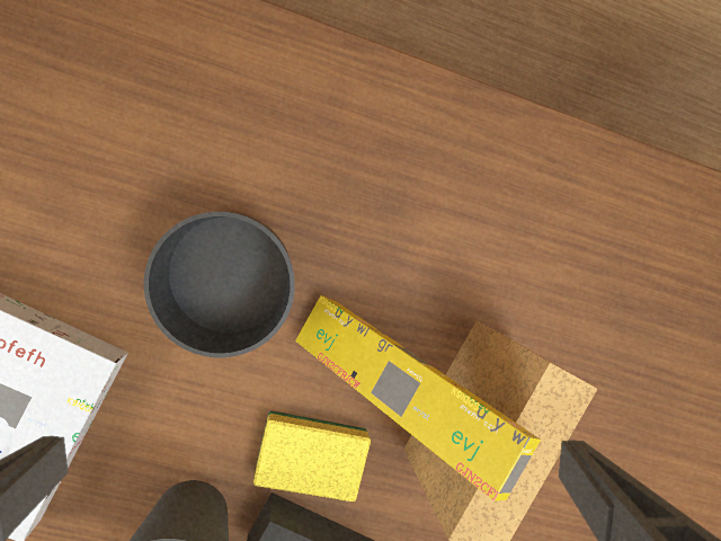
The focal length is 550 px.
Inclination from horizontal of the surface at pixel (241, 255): 0°
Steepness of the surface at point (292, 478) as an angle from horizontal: 0°
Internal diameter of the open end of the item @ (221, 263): 9.5 cm
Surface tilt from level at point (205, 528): 83°
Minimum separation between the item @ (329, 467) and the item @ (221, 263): 6.9 cm
